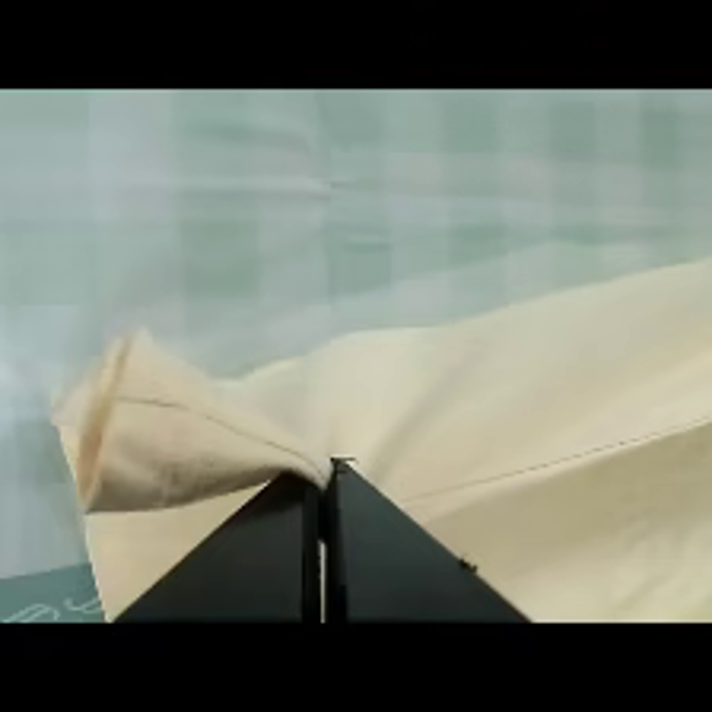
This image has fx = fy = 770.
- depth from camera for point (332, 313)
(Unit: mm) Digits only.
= 409
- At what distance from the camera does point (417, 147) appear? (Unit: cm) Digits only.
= 43
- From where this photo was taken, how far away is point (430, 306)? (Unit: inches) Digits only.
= 17
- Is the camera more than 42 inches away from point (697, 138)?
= no
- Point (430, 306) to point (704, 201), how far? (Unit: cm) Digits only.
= 25
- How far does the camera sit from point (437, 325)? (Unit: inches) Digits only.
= 17
